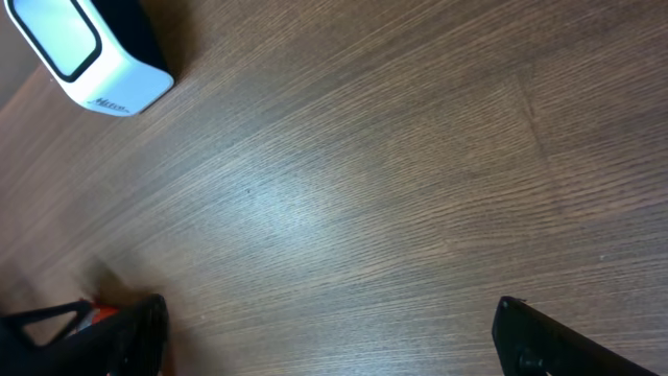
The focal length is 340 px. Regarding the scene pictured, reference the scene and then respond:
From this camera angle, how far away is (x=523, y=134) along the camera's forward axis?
0.215m

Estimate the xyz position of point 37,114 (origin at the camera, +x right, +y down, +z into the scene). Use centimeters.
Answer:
(-40.0, -9.9, 45.7)

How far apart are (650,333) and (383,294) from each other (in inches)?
6.41

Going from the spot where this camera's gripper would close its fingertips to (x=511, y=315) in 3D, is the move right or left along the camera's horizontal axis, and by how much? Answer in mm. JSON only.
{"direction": "right", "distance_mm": 46}

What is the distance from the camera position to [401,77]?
0.244 meters

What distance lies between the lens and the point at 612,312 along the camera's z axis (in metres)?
0.205

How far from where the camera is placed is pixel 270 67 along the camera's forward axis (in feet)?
0.950

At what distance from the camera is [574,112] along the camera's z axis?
0.202 metres

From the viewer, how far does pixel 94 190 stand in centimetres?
41.9

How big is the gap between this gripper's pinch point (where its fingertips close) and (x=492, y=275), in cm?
17.9

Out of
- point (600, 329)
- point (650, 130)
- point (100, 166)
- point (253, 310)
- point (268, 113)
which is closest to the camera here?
point (650, 130)

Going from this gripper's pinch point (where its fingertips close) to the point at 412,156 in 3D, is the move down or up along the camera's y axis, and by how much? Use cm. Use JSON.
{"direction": "up", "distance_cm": 5.8}

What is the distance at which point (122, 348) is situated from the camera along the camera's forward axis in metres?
0.075

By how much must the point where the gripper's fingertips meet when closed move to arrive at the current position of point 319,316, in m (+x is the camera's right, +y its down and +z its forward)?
(-0.009, 0.079, 0.202)

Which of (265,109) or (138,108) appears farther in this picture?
(138,108)

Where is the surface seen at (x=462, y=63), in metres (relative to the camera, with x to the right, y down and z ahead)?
(0.088, -0.083, 0.226)

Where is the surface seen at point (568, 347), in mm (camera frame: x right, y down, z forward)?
(47, 32, 66)

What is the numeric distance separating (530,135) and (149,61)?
1.043 ft

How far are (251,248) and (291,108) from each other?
5.36 inches

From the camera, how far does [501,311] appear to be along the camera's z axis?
9.2 cm

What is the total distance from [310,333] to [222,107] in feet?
0.731

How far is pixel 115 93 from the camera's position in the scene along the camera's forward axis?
1.036ft

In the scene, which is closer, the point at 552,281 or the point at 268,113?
the point at 552,281

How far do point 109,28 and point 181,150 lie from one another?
0.394 feet

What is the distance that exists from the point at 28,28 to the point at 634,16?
0.453 metres

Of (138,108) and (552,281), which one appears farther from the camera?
(138,108)

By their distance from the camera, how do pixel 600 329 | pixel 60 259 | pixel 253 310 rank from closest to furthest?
1. pixel 600 329
2. pixel 253 310
3. pixel 60 259
